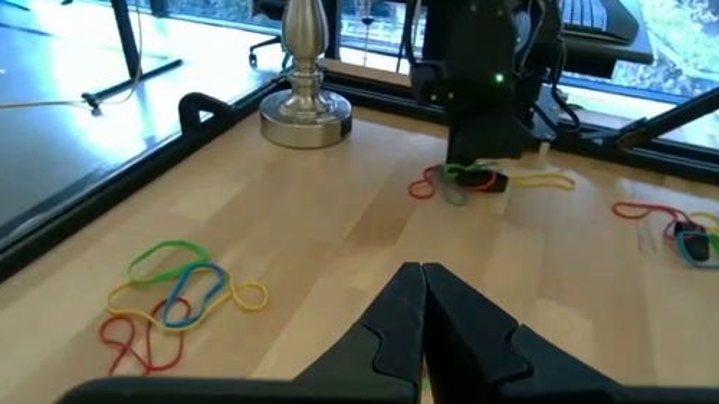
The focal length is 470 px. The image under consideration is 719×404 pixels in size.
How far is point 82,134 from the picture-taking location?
243.6 cm

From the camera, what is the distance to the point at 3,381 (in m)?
0.324

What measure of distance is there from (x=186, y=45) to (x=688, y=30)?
3520mm

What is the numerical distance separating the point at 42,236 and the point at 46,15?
182.48 inches

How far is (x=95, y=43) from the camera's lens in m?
3.540

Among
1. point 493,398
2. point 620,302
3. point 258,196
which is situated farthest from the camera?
point 258,196

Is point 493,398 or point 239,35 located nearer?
point 493,398

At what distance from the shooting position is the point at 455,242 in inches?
18.70

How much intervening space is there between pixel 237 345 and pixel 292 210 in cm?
17.9

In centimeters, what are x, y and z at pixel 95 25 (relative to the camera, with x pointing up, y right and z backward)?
(147.2, -219.6, -387.0)

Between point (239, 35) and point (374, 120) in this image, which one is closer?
point (374, 120)

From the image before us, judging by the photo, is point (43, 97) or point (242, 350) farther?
point (43, 97)

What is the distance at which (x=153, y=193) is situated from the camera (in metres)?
0.516

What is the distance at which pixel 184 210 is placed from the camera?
1.623 ft

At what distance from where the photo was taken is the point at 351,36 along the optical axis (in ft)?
10.678

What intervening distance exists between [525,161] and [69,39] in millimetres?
4055

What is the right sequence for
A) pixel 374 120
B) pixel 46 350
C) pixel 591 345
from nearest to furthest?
pixel 46 350 → pixel 591 345 → pixel 374 120

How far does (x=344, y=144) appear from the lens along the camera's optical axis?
24.94 inches

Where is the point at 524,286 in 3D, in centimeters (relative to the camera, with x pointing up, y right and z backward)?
(-7.8, 15.2, -42.7)

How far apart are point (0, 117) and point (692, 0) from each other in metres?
4.098

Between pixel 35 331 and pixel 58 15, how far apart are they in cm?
470.0

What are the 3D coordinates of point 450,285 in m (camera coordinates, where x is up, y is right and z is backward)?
(-0.016, 0.018, -0.091)

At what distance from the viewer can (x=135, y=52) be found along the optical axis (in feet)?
9.794
